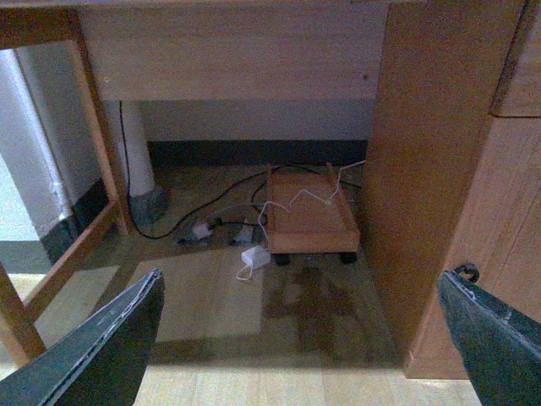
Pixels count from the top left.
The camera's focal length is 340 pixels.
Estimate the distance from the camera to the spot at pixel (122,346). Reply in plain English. Estimated at 7.7 centimeters.
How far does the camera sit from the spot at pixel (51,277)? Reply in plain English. Depth: 80.9 centimeters.
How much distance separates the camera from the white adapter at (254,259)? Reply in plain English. I'd estimate 92.9 centimeters.
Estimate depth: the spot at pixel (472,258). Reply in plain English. Roughly 49.9 centimeters.
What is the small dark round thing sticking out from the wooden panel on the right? It looks like a dark round knob on the wooden cabinet.
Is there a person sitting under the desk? No, nobody is there.
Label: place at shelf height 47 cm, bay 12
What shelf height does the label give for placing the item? 47 cm
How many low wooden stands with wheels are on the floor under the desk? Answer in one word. One
